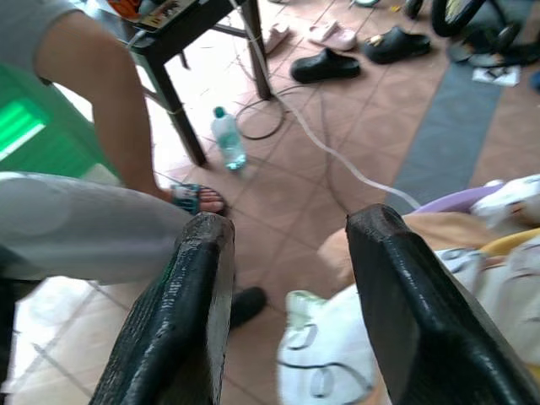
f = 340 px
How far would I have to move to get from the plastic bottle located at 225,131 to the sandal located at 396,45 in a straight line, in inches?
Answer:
25.9
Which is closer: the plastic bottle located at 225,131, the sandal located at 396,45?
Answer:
plastic bottle
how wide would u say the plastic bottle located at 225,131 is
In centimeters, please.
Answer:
6.6
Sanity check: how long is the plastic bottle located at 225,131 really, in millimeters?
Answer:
194
